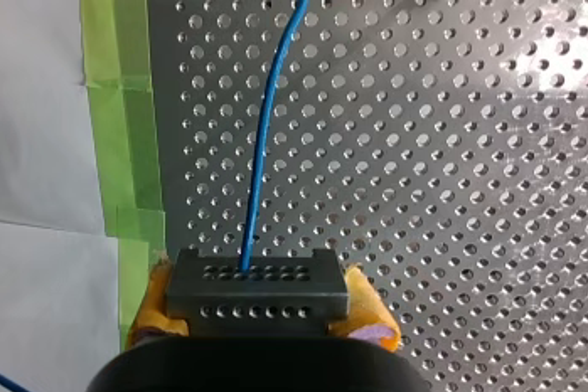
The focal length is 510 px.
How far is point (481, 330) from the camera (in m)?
0.394
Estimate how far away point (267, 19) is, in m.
0.347
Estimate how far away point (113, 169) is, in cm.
39.8
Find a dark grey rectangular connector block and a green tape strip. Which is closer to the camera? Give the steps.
Dark grey rectangular connector block: pixel (282, 298), depth ≈ 12.5 cm
Green tape strip: pixel (115, 19), depth ≈ 36.2 cm
Comparison: 12.5 < 36.2
Closer to the camera: dark grey rectangular connector block
